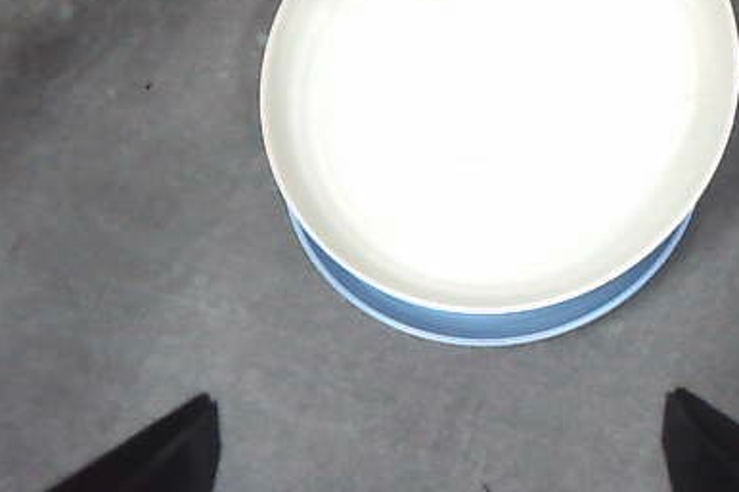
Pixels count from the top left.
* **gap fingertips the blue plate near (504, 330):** 258 millimetres
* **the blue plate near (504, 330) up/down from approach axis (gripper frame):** Down 113 millimetres
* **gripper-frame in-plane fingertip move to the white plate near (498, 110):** Right 26 millimetres; down 26 millimetres
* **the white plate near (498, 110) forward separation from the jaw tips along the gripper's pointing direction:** 281 millimetres
